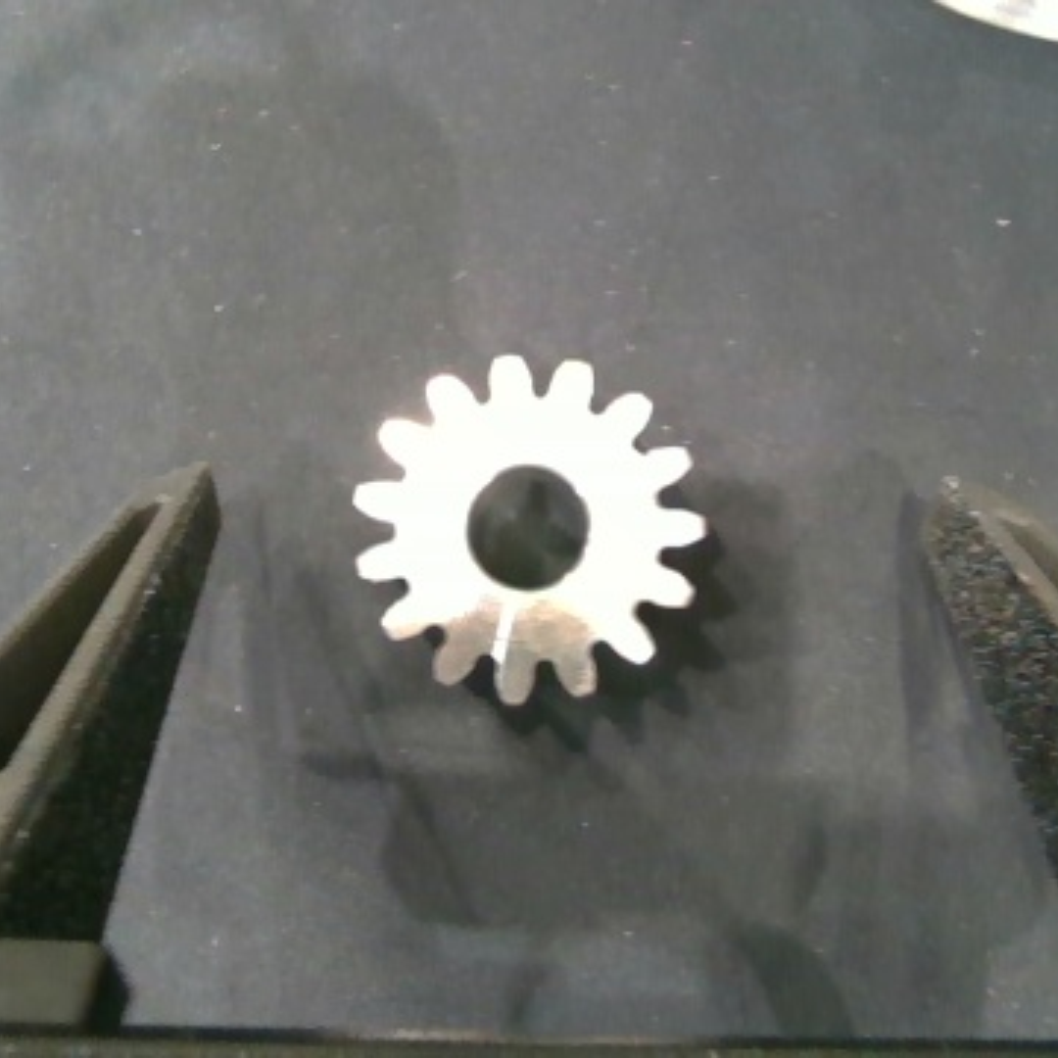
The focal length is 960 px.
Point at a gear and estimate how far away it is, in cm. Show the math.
Position in the image: (542, 621)
Opposite edges: (371, 548), (677, 508)
Apparent size = √((677 − 371)² + (548 − 508)²) = 309 px
Actual size ≈ 3.7 cm
Distance from the camera = focal length × actual size / apparent size = 960 × 3.7 / 309 = 11.5 cm
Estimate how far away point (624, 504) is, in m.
0.114
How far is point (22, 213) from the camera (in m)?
0.144
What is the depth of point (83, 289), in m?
0.143
